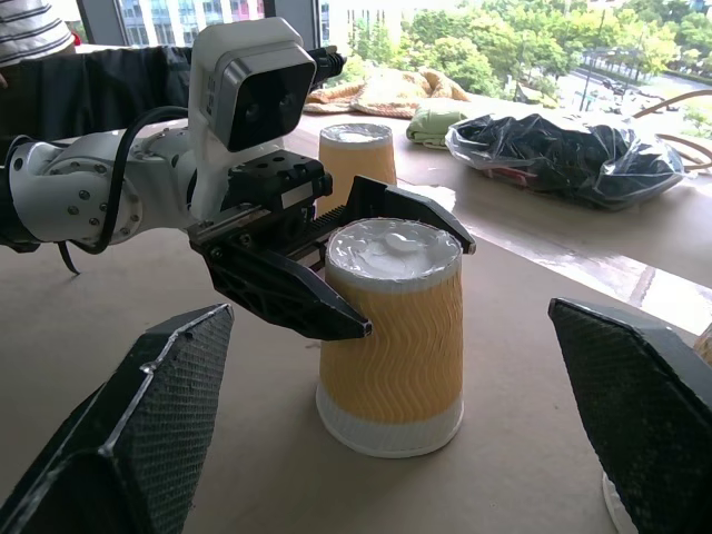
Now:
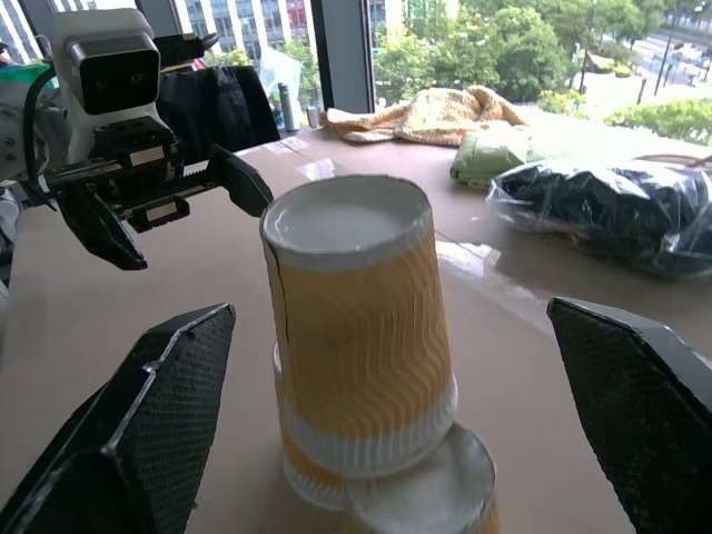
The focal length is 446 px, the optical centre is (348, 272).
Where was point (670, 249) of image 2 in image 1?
[608, 174]
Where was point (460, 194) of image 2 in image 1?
[416, 151]
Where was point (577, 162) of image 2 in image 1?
[526, 110]
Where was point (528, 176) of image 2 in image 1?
[483, 121]
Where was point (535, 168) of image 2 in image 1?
[488, 116]
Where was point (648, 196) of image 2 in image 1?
[588, 131]
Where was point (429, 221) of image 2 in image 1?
moved
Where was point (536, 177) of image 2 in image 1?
[490, 121]
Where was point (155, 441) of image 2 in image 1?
on the gripper
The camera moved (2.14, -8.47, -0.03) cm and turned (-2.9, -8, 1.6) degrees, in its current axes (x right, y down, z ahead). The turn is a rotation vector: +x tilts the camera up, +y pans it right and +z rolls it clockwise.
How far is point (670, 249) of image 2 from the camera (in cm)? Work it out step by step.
Same point in image 1: (608, 174)
Lens distortion: small
Corrected for the turn = (608, 174) rotated by (2.9, 8, -1.6) degrees = (700, 130)
Parallax in y = 130 - 249 = -119 px
Pixels from centre = 130 - 272 = -142 px
Depth = (focal length * move down - pixels from centre * move ahead) / parallax = (446 * (-8.47) - (-142) * (-0.03)) / (-119) = (-3777.62 - 4.26) / (-119) = -3781.88 / (-119) = 31.8 cm
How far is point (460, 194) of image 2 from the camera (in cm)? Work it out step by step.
Same point in image 1: (416, 151)
Lens distortion: small
Corrected for the turn = (416, 151) rotated by (2.9, 8, -1.6) degrees = (479, 119)
Parallax in y = 119 - 194 = -75 px
Pixels from centre = 119 - 272 = -153 px
Depth = (focal length * move down - pixels from centre * move ahead) / parallax = (446 * (-8.47) - (-153) * (-0.03)) / (-75) = (-3777.62 - 4.59) / (-75) = -3782.21 / (-75) = 50.4 cm
